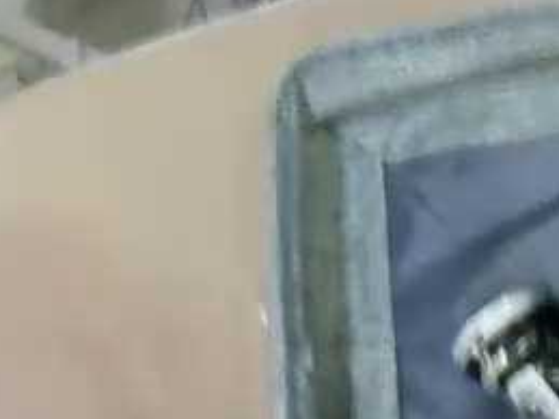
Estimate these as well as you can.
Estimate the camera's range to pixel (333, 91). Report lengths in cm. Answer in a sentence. The image puts pixel (333, 91) at a depth of 38.5cm.
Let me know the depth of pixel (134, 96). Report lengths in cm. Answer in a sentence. In camera coordinates, pixel (134, 96) has a depth of 52.4cm.
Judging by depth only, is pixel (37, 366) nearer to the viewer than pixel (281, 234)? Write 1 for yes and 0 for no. 0
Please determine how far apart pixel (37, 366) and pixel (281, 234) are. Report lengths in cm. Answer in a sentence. As the crow flies, pixel (37, 366) to pixel (281, 234) is 25.7cm.
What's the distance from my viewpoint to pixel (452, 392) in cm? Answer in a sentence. The z-distance from the camera to pixel (452, 392) is 38.0cm.
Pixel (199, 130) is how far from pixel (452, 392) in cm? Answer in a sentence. Going straight from pixel (452, 392) to pixel (199, 130) covers 22.6cm.
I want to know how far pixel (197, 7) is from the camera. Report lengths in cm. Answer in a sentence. Looking through the camera, pixel (197, 7) is about 163.6cm away.
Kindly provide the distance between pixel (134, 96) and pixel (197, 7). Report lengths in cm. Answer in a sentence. Pixel (197, 7) lies at a distance from pixel (134, 96) of about 116.9cm.
